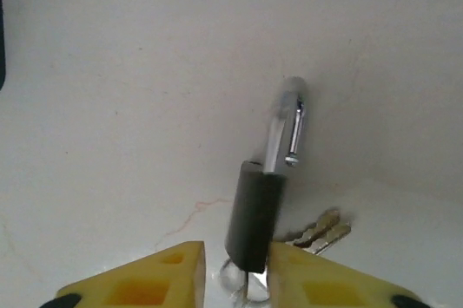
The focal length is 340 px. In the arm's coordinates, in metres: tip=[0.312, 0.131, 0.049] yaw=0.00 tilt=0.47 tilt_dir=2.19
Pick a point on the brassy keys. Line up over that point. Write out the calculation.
Brassy keys: at (317, 232)
Spot straight below the gripper: (250, 240)
Gap right in the picture ≈ 0.020 m
Gap up in the picture ≈ -0.003 m
Picture right, in the arm's axes = (cos(yaw), sin(yaw)) = (cos(0.00), sin(0.00)) = (1.000, 0.000)
Picture up, in the arm's axes = (-sin(yaw), cos(yaw)) = (0.000, 1.000)
Move = gap right × picture right + gap up × picture up = 0.020 × (1.000, 0.000) + (-0.003) × (0.000, 1.000) = (0.020, -0.003) m
Goal = tip + move = (0.312, 0.131) + (0.020, -0.003) = (0.332, 0.128) m
Distance to move = √(0.020² + (-0.003)²) = 0.02022 m
Already lined up (within 0.02 m)? 0.02022 ≥ 0.02, so no
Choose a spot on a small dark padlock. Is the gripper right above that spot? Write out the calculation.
Small dark padlock: at (254, 219)
Spot straight below the gripper: (250, 240)
Gap right in the picture ≈ 0.001 m
Gap up in the picture ≈ 0.007 m
Picture right, in the arm's axes = (cos(yaw), sin(yaw)) = (cos(0.00), sin(0.00)) = (1.000, 0.000)
Picture up, in the arm's axes = (-sin(yaw), cos(yaw)) = (0.000, 1.000)
Move = gap right × picture right + gap up × picture up = 0.001 × (1.000, 0.000) + 0.007 × (0.000, 1.000) = (0.001, 0.007) m
Goal = tip + move = (0.312, 0.131) + (0.001, 0.007) = (0.313, 0.138) m
Distance to move = √(0.001² + 0.007²) = 0.007 m
Lined up (within 0.02 m)? 0.007 < 0.02, so yes
